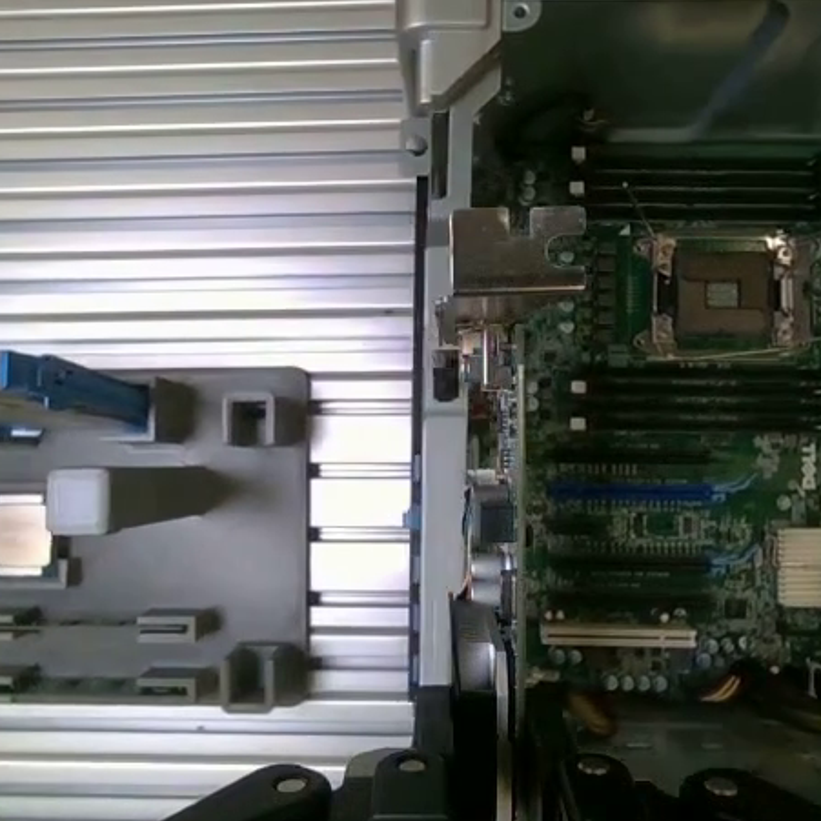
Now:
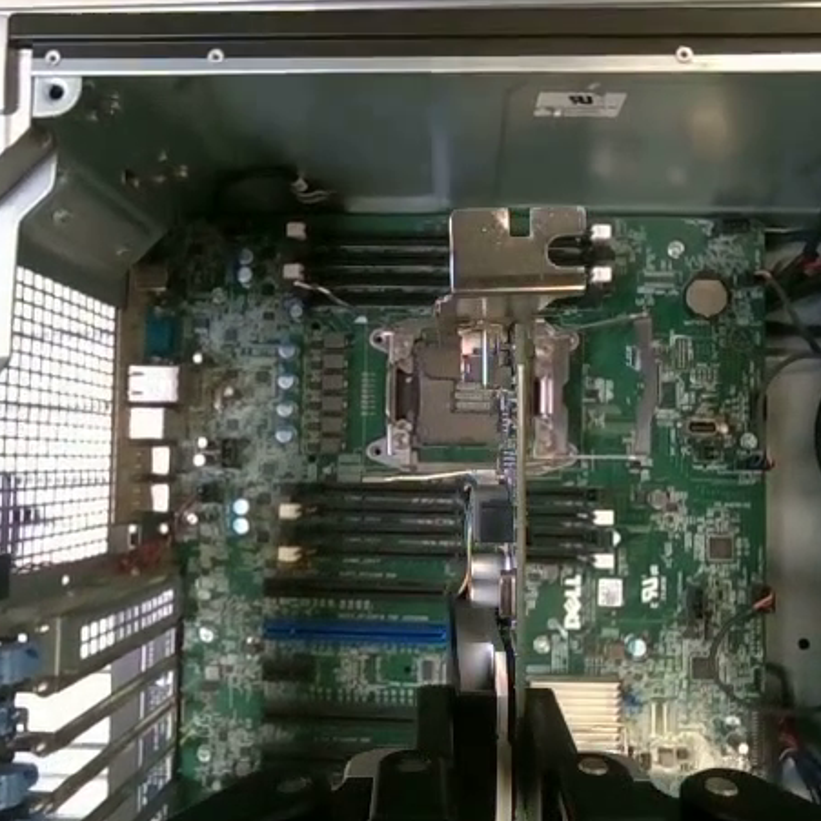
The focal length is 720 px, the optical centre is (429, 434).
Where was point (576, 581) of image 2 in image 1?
[811, 449]
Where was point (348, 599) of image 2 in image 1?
[618, 466]
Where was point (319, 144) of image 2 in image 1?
[643, 72]
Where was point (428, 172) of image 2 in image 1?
[705, 102]
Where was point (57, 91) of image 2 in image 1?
[520, 12]
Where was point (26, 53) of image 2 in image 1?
out of view
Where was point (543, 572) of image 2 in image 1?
[783, 441]
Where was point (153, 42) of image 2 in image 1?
out of view
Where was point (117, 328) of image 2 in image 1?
hidden
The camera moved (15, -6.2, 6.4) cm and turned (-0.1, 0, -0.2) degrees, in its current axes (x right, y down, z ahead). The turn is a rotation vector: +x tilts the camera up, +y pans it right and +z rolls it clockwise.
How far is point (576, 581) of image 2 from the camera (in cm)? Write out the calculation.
Match in image 1: (811, 449)
Lens distortion: small
Corrected for the turn = (811, 449) rotated by (0.1, 0, 0.2) degrees = (811, 449)
Disparity in x = 811 - 576 = 235 px
Pixels from centre = 811 - 429 = 382 px
Depth = (focal length * move right - pixels from centre * move ahead) / disparity = (720 * 15 - 382 * 6.4) / 235 = (10800 - 2444.8) / 235 = 8355.2 / 235 = 35.6 cm
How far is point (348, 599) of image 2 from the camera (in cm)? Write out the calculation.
Match in image 1: (618, 466)
Lens distortion: small
Corrected for the turn = (618, 466) rotated by (0.1, 0, 0.2) degrees = (618, 465)
Disparity in x = 618 - 348 = 270 px
Pixels from centre = 618 - 429 = 189 px
Depth = (focal length * move right - pixels from centre * move ahead) / disparity = (720 * 15 - 189 * 6.4) / 270 = (10800 - 1209.6) / 270 = 9590.4 / 270 = 35.5 cm
